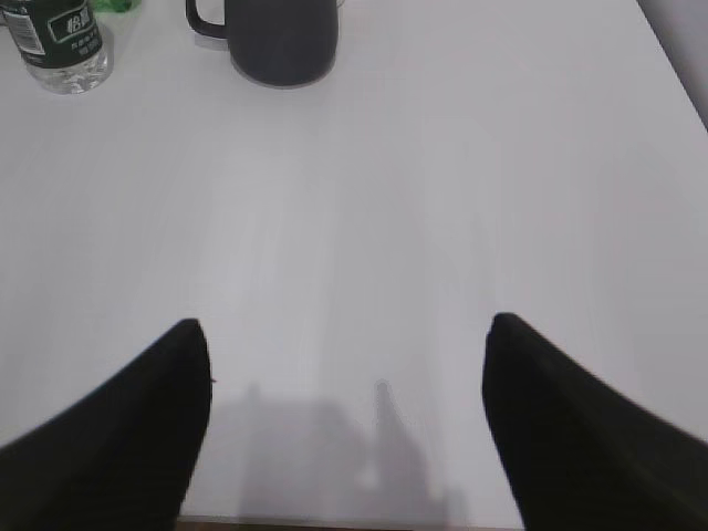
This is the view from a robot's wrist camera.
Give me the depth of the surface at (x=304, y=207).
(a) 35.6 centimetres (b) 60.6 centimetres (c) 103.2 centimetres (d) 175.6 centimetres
(a) 35.6 centimetres
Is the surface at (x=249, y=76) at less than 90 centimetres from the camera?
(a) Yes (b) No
(a) Yes
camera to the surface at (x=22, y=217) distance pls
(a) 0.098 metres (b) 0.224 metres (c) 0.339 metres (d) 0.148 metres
(c) 0.339 metres
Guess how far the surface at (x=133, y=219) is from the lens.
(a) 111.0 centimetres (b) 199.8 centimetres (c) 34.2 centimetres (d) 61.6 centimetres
(c) 34.2 centimetres
